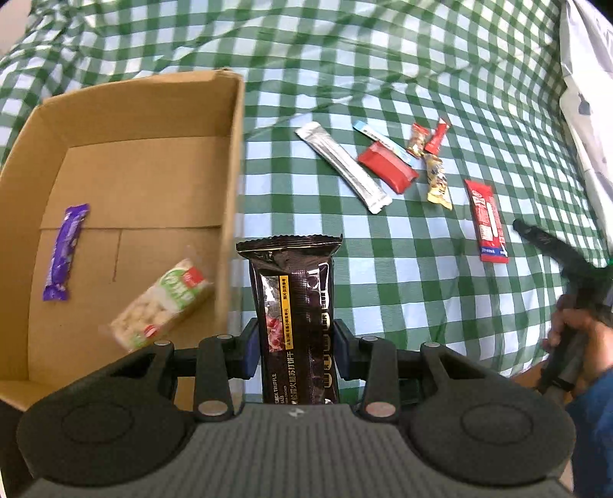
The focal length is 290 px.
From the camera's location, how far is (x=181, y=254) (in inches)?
11.14

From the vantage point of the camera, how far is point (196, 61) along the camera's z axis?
0.37 m

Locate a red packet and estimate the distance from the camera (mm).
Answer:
(387, 167), 373 mm

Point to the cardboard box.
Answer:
[230, 153]

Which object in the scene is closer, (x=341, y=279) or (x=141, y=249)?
(x=141, y=249)

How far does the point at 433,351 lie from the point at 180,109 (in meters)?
0.34

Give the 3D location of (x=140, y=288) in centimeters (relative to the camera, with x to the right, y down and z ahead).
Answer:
(-16.6, 3.5, 26.5)

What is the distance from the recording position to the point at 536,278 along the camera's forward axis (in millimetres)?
353

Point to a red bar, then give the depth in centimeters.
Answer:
[487, 222], 37.1 centimeters

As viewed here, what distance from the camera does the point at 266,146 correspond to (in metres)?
0.38

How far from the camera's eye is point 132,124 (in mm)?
291

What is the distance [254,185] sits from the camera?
353 mm

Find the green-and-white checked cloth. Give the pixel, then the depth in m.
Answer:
[383,58], 0.411 m

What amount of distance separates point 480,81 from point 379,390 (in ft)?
2.33

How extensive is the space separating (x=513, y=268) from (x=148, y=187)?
1.747 feet

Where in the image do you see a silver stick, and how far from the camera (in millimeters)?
[343, 167], 365 millimeters

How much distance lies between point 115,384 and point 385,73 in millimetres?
545

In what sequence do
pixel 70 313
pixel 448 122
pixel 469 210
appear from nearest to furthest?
pixel 70 313
pixel 469 210
pixel 448 122

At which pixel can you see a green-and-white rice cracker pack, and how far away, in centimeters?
(161, 303), 23.5 centimeters

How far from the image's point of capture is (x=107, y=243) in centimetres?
27.3

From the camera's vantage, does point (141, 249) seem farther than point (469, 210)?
No

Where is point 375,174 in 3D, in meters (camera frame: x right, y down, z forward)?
(0.108, -0.114, 0.379)

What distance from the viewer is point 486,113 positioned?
18.75 inches
